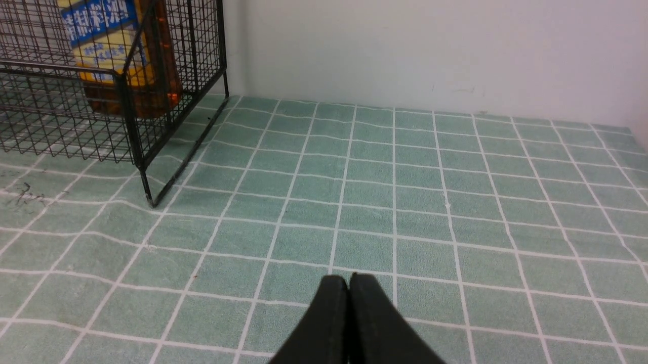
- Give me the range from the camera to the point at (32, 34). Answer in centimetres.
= 57.3
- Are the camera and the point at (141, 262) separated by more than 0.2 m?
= yes
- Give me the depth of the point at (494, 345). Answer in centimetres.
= 29.2
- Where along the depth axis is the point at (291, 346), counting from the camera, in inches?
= 3.2
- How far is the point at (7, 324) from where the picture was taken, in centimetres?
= 28.4
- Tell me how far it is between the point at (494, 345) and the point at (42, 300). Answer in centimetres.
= 29.3
